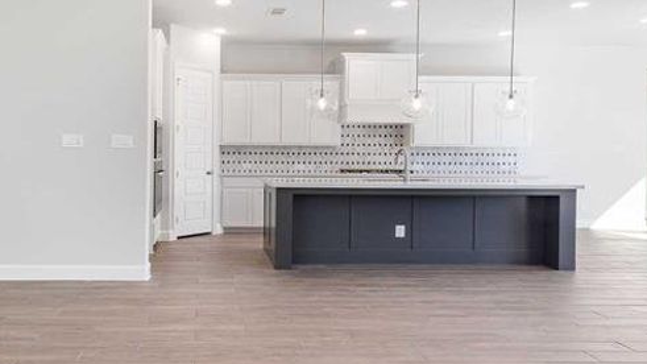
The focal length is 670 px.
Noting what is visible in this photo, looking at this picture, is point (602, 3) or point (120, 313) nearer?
point (120, 313)

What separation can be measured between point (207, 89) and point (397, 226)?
10.4 feet

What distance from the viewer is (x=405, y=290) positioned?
17.0ft

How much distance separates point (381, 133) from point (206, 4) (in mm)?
3687

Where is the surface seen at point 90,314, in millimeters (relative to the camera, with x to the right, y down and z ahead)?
(-1458, 826, 4004)

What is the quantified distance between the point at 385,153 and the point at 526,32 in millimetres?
2364

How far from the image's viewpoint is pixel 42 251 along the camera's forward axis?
198 inches

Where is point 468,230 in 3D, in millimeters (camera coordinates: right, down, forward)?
(1315, 445, 6599)

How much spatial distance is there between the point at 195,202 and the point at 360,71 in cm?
276

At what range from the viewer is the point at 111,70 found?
5079 mm

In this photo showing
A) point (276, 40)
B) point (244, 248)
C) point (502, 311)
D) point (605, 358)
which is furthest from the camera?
point (276, 40)

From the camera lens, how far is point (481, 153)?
32.7ft

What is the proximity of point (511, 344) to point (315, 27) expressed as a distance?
17.3 ft

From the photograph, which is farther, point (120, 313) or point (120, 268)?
point (120, 268)

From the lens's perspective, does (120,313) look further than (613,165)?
No

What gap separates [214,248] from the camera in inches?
281

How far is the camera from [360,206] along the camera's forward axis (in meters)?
6.40

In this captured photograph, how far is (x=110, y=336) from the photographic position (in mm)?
3540

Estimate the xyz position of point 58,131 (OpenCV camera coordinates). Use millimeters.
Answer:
(-2108, -403, 5033)

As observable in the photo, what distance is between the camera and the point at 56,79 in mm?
5003

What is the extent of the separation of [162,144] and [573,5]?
455 centimetres

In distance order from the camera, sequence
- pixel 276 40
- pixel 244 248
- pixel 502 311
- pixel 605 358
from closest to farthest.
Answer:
pixel 605 358 < pixel 502 311 < pixel 244 248 < pixel 276 40

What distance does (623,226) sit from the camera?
10371 mm
